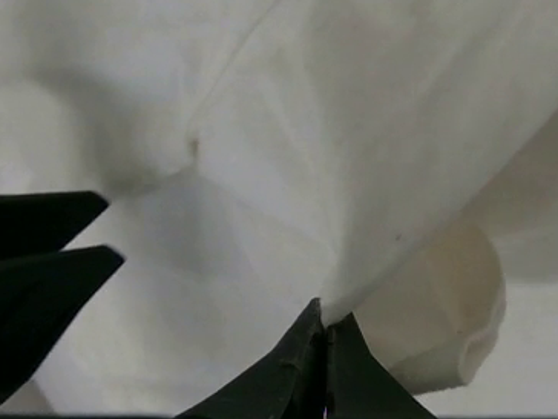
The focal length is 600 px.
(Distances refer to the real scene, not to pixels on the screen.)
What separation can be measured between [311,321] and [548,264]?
93 mm

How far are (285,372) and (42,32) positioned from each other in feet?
1.01

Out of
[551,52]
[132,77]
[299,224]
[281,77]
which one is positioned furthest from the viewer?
[132,77]

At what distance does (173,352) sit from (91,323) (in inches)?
5.46

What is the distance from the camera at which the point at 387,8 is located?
0.18 meters

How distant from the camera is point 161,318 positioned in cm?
41.3

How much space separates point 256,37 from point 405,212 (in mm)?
86

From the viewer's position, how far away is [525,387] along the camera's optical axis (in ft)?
0.67

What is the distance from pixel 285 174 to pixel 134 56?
0.10m

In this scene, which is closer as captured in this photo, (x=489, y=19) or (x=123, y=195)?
(x=489, y=19)

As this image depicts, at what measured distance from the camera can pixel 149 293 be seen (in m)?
0.41

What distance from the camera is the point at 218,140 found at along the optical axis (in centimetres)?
26.9

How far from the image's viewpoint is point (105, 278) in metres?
0.29

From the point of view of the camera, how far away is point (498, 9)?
0.505ft

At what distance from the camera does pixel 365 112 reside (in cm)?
19.9

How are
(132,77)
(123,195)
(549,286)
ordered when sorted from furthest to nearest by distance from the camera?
(123,195) > (132,77) > (549,286)

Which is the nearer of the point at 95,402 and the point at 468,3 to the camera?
the point at 468,3

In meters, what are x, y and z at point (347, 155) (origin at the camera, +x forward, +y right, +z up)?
(0.211, 0.024, 0.019)

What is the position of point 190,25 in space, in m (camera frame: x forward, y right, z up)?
(0.249, -0.035, 0.074)

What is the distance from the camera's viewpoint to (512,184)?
17.3cm

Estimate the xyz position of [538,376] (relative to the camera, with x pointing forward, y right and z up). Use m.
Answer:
(0.197, 0.090, -0.058)
